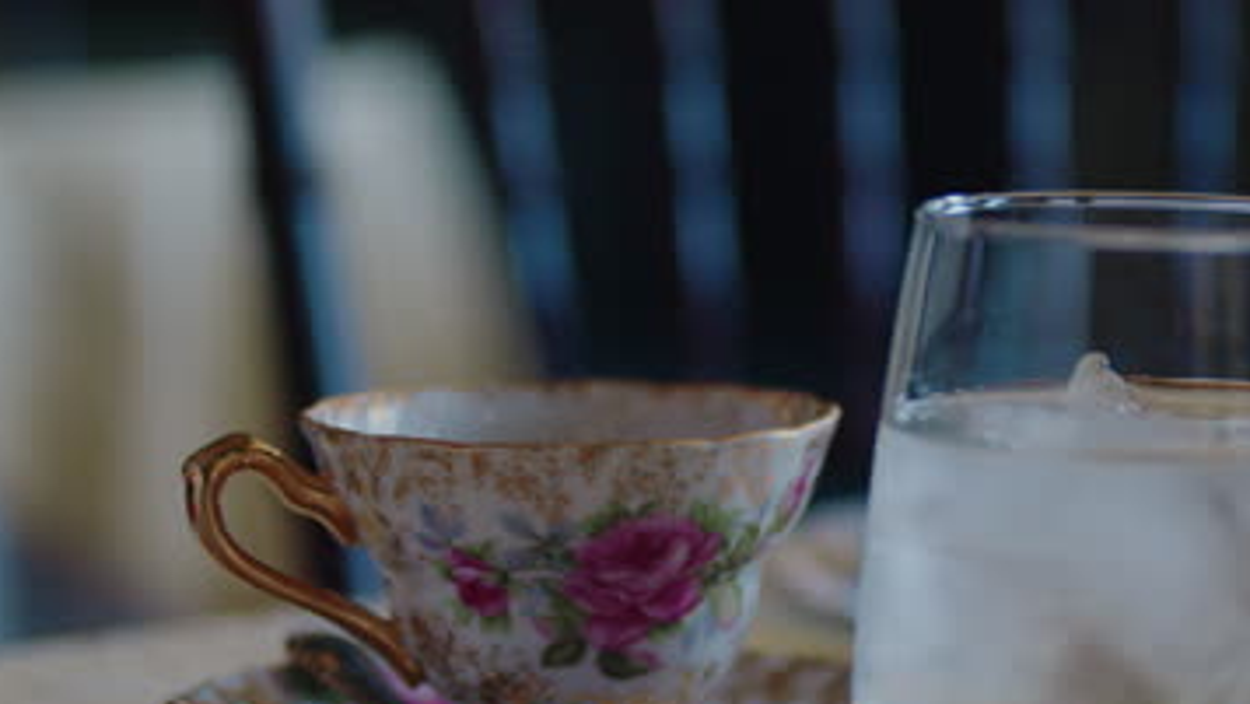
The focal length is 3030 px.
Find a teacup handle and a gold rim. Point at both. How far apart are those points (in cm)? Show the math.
Teacup handle: at (299, 502), depth: about 53.6 cm
Gold rim: at (632, 387), depth: about 58.6 cm
Gap in the image plane: about 6.0 cm
Depth gap = 58.6 - 53.6 = 5.0 cm
Straight-line distance = sqrt(gap in the image plane^2 + depth gap^2) = sqrt(6.0^2 + 5.0^2) = 7.8 cm
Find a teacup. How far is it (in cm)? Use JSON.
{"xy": [544, 558], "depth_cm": 52.1}
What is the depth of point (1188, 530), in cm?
42.9
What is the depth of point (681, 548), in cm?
52.8
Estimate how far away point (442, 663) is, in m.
0.537
